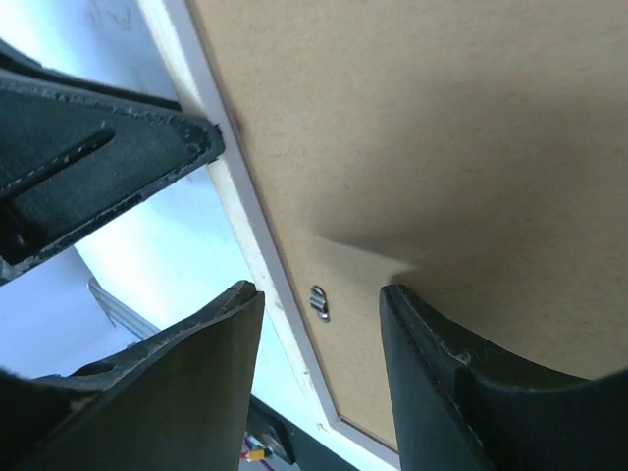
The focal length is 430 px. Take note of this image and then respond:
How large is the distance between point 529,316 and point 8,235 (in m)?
0.167

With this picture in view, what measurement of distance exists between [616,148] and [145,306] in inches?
19.12

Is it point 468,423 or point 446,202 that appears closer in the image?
point 468,423

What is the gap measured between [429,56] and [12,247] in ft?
0.467

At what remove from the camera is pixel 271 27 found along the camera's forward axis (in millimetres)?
125

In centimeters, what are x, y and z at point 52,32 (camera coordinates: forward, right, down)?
(24.0, -14.6, -11.3)

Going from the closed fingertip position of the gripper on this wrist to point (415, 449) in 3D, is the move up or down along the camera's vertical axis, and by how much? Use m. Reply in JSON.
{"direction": "down", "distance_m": 0.031}

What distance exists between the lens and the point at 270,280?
0.635 ft

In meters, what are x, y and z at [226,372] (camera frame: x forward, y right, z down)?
(0.102, -0.021, 0.033)

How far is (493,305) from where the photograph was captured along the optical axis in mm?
125

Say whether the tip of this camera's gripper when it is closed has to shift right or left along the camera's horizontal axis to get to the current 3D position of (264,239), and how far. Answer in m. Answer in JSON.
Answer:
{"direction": "left", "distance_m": 0.023}

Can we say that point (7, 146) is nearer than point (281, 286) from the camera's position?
Yes

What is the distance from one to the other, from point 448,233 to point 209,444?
0.082m

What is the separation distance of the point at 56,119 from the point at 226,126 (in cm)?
5.5

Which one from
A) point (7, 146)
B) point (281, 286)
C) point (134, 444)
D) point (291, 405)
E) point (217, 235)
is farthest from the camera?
point (291, 405)

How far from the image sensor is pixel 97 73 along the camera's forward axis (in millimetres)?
232

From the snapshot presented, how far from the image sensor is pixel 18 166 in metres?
0.144

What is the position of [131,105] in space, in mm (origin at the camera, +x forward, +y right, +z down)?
(142, -60, -43)

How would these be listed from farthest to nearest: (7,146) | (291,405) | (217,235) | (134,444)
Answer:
1. (291,405)
2. (217,235)
3. (7,146)
4. (134,444)

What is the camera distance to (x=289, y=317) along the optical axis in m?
0.206

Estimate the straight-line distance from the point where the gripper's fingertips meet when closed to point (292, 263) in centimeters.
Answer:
4.2

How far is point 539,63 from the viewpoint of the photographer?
8.3 centimetres

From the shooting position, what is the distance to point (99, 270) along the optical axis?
1.785ft

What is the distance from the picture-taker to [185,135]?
0.147m

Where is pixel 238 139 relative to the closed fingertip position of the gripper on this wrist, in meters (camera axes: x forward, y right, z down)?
(0.015, -0.031, -0.055)

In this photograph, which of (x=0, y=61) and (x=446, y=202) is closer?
(x=446, y=202)

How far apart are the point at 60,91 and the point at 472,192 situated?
12.8 cm
